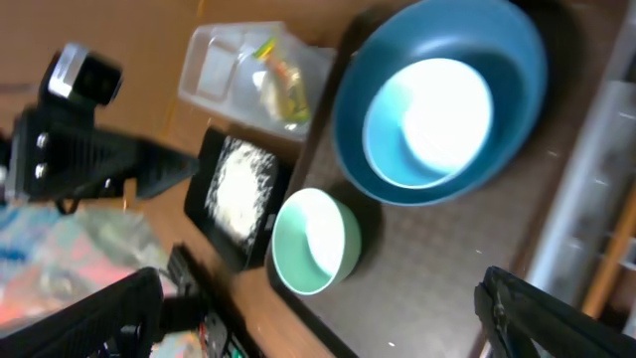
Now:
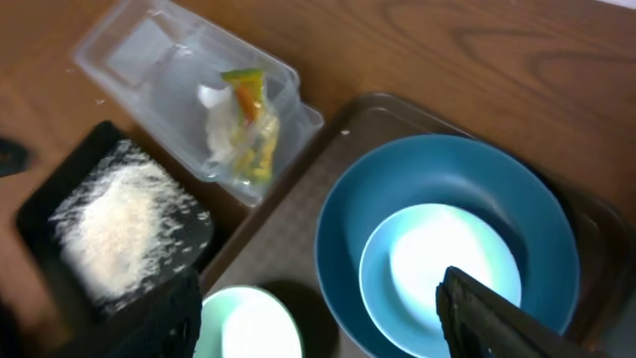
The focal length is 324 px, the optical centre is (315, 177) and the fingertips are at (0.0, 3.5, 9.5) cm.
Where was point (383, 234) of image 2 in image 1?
[383, 109]
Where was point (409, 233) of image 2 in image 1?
[412, 97]
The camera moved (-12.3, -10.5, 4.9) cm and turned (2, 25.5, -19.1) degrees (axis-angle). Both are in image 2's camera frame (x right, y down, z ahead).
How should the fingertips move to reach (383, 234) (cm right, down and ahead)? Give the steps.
Match in image 1: (383, 109)
Lens distortion: small
Corrected for the turn = (383, 109) rotated by (-2, -25.5, 19.1) degrees = (256, 123)
Parallax in x = 256 - 383 = -127 px
Pixels from centre = 256 - 315 = -59 px
Depth = (focal length × move right - pixels from centre × move ahead) / parallax = (324 × (-12.3) - (-59) × 4.9) / (-127) = (-3985.2 - (-289.1)) / (-127) = -3696.1 / (-127) = 29.1 cm
Right of the camera = (x - centre x) × depth / focal length = (383 - 315) × 29.1 / 324 = 6.1 cm
Down from the camera = (y - centre y) × depth / focal length = (234 - 177) × 29.1 / 324 = 5.1 cm
Offset = (right, down, depth) - fingertips = (6.1, 5.1, 29.1) - (0.0, 3.5, 9.5) = (6.1, 1.6, 19.6) cm
Would the fingertips close on that exact spot? no
